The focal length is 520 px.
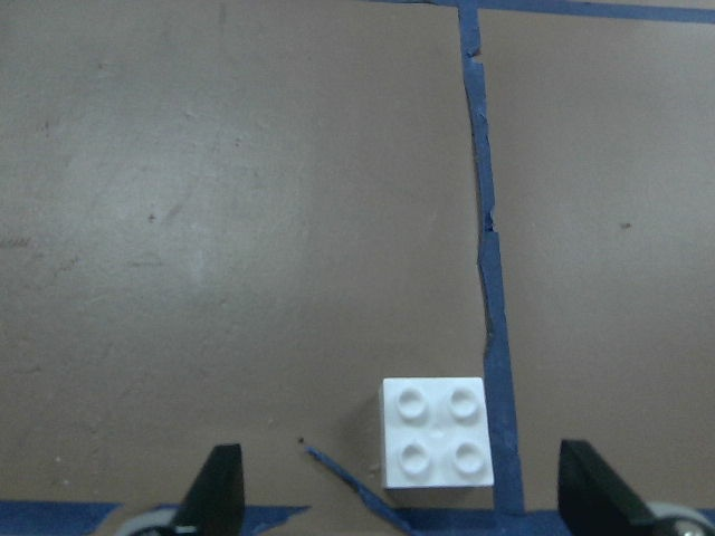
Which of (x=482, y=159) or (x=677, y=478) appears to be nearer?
(x=677, y=478)

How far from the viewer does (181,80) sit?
233mm

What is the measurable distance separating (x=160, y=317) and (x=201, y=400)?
3.5cm

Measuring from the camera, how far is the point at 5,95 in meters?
0.224

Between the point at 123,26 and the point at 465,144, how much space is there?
0.555 feet

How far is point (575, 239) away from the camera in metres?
0.211

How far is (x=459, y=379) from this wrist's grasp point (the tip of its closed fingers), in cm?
3.0

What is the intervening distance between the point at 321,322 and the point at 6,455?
111mm

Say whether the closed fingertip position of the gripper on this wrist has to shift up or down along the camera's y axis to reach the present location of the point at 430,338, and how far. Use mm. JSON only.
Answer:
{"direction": "up", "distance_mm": 32}

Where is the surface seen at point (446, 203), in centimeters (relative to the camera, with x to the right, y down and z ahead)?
(3.6, -2.7, 21.5)

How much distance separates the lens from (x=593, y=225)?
0.215 m

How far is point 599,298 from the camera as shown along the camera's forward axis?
202mm

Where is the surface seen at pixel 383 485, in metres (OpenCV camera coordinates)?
(0.007, 0.067, 0.161)

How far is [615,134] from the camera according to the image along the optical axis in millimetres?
234

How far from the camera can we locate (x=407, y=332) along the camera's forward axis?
0.192 meters

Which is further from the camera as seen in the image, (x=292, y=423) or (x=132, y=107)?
(x=132, y=107)

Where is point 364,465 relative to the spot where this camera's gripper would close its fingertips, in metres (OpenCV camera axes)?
(-0.010, 0.008, 0.012)

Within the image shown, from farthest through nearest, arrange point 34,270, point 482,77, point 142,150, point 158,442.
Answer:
point 482,77 → point 142,150 → point 34,270 → point 158,442

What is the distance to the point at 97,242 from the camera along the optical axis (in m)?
0.199

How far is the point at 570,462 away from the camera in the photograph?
0.451ft

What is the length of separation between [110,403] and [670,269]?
217 mm

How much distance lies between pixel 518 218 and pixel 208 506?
0.158m

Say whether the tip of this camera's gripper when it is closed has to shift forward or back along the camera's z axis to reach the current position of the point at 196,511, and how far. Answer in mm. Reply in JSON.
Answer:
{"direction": "back", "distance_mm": 49}

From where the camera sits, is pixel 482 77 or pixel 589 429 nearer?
pixel 589 429

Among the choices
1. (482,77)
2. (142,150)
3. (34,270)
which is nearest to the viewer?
(34,270)

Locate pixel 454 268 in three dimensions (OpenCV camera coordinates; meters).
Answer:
(0.037, 0.000, 0.203)

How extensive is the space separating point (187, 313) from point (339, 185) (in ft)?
0.258
